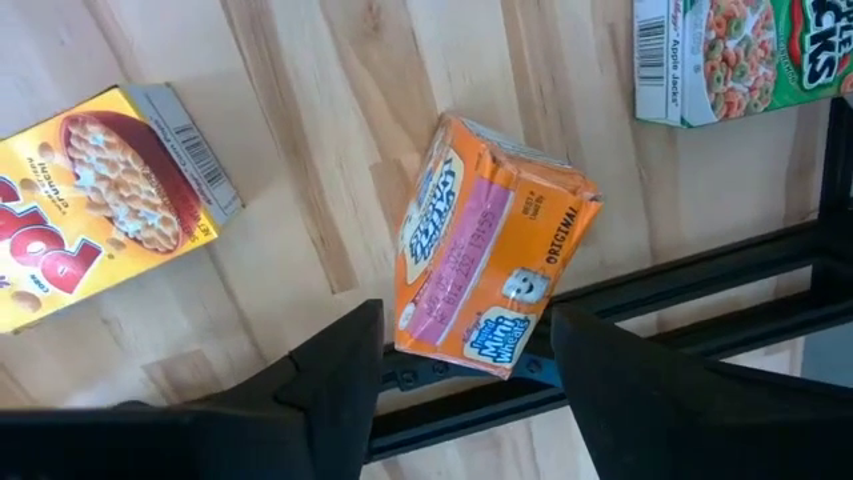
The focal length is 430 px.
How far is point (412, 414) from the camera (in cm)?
29.4
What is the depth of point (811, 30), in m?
0.197
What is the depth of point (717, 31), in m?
0.190
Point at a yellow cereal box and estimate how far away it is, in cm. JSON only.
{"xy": [92, 200], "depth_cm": 18.4}
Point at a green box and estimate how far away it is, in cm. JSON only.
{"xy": [733, 54], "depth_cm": 19.5}
